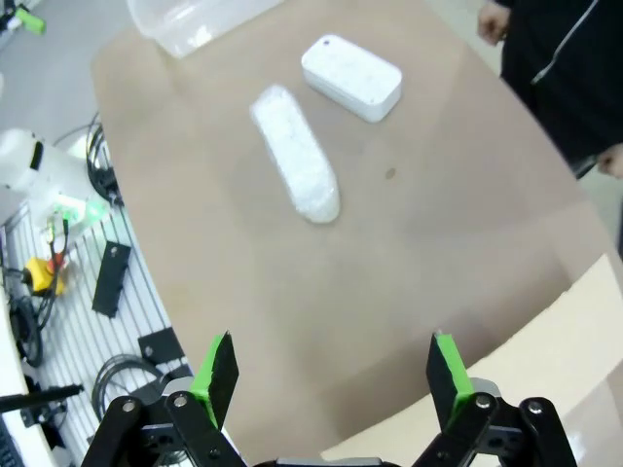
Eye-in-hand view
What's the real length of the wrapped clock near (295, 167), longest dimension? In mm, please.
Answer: 183 mm
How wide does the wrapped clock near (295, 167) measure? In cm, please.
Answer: 5.3 cm
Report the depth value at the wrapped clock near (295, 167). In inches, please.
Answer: 14.9 in
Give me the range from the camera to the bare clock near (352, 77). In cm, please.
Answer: 42.5 cm
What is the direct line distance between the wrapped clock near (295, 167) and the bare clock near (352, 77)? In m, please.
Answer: 0.159 m
